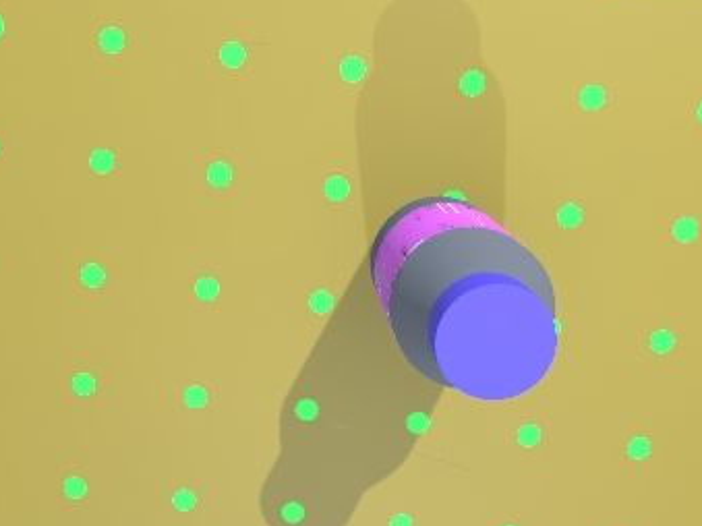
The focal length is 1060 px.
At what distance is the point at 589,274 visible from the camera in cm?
36.4

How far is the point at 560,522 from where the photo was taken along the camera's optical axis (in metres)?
0.383

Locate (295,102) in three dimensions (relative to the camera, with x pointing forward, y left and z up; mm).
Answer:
(345, 18, 52)

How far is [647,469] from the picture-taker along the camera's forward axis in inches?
14.98

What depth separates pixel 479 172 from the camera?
0.354 m

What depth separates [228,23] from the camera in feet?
1.108

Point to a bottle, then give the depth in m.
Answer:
(464, 299), 0.263 m

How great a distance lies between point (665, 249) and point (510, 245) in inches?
3.84

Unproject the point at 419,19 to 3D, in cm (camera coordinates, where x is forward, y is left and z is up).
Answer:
(34.2, -2.1, 7.7)

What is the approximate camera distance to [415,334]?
285 mm

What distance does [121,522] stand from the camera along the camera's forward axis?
0.371 meters

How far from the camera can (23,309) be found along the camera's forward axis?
35.2cm
